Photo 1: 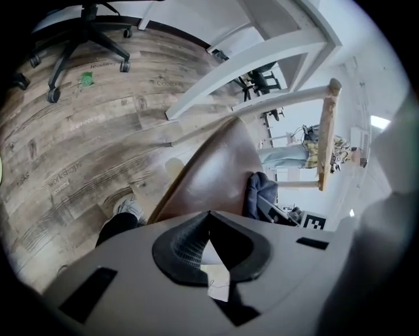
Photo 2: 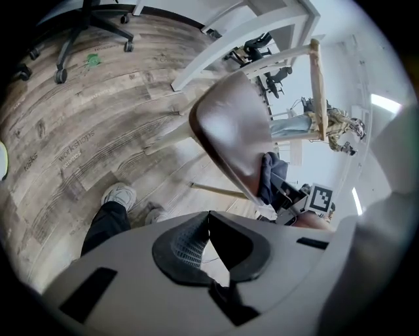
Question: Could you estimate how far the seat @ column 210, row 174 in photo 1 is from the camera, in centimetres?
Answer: 14.8 cm

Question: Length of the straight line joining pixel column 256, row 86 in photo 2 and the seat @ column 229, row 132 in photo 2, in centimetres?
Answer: 306.3 cm

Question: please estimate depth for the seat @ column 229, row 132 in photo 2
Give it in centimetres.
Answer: 15.7 cm

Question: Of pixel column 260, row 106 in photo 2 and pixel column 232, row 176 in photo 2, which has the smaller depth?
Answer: Pixel column 232, row 176 in photo 2

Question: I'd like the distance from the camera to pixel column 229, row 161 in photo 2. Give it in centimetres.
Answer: 15.5 cm

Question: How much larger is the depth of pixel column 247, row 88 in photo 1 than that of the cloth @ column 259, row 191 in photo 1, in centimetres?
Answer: 104.0 cm

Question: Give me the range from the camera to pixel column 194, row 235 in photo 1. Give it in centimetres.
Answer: 8.0 cm

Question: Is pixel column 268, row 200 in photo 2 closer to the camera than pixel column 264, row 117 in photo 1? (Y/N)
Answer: Y

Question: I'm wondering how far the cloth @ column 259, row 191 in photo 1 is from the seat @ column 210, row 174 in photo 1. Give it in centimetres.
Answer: 17.0 cm

